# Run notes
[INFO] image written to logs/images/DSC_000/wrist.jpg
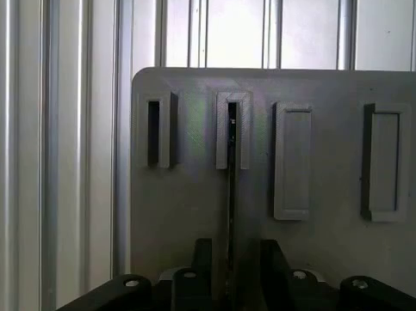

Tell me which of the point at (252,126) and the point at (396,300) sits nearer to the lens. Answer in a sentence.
Of the two, the point at (252,126) and the point at (396,300), the one nearest the camera is the point at (396,300).

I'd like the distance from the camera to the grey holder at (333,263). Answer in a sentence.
The grey holder at (333,263) appears at a camera distance of 17.6 cm.

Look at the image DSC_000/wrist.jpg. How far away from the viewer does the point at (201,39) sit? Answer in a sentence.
The point at (201,39) has a depth from the camera of 18.3 cm.

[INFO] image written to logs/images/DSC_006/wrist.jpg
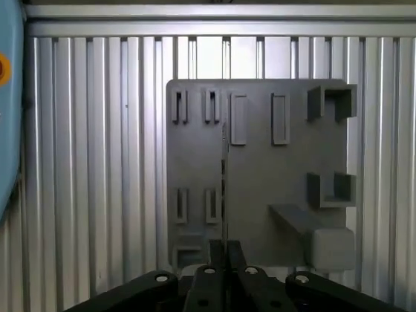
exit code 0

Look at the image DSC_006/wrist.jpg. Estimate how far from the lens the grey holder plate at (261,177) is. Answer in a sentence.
Measured from the camera, the grey holder plate at (261,177) is 33.6 cm away.

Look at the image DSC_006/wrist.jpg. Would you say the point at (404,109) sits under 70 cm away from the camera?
yes

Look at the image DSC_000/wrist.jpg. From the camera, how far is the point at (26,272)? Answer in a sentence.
The point at (26,272) has a depth from the camera of 18.9 cm.

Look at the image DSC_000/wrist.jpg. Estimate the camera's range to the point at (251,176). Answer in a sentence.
The camera sees the point at (251,176) at a depth of 17.5 cm.

